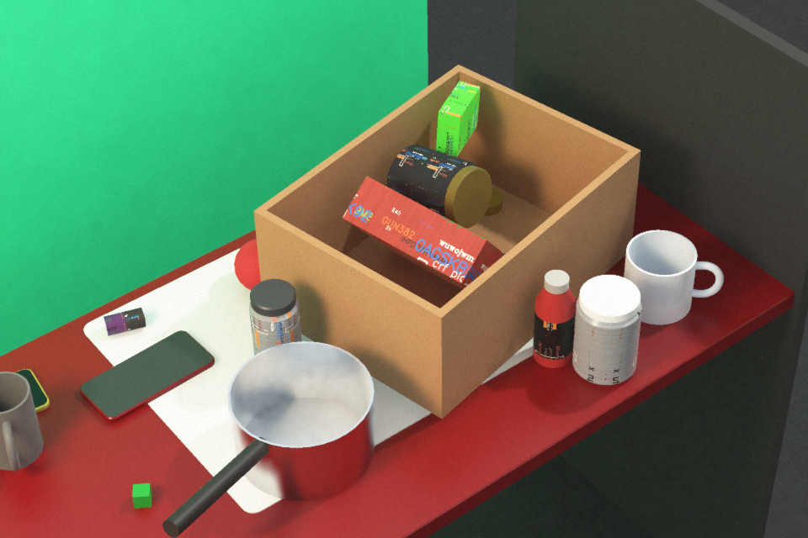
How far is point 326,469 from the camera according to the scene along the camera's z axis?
1.94 meters

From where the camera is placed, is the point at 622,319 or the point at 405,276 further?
the point at 405,276

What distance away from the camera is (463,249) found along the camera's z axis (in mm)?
2070

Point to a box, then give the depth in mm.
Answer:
(458,118), 2210 mm

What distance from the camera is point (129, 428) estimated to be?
2065 mm

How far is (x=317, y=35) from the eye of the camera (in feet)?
8.41

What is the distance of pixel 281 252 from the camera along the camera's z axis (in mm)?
2106

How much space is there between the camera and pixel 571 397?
6.858ft

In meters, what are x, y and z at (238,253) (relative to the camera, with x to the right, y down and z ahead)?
(-0.215, -0.020, 2.215)

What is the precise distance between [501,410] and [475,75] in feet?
1.61

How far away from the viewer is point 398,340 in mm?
2037

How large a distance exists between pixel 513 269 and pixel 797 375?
3.883 ft

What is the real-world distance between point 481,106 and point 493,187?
0.13 metres

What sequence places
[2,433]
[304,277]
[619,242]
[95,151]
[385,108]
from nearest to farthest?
1. [2,433]
2. [304,277]
3. [619,242]
4. [95,151]
5. [385,108]

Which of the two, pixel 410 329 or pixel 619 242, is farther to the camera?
pixel 619 242

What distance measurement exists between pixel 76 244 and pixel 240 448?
0.64 m

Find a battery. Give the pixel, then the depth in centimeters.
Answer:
[124,321], 217.0 centimeters

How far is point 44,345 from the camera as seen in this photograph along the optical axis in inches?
85.59

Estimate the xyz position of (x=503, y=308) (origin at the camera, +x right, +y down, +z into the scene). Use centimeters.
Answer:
(12.1, 4.7, 206.4)
